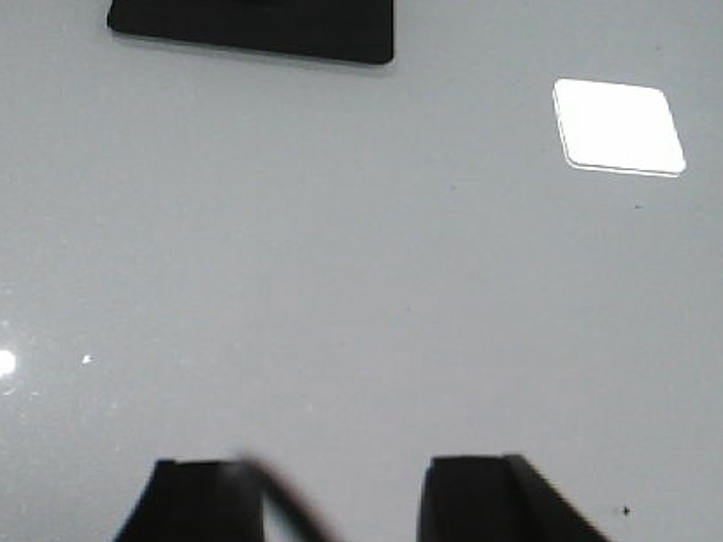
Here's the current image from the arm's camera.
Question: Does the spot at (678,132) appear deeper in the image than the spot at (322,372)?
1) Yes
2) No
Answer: 1

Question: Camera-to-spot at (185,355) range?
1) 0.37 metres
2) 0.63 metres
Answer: 1

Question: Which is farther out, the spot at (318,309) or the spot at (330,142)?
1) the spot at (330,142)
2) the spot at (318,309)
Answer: 1

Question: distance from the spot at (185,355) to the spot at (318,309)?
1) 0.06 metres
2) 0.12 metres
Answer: 1

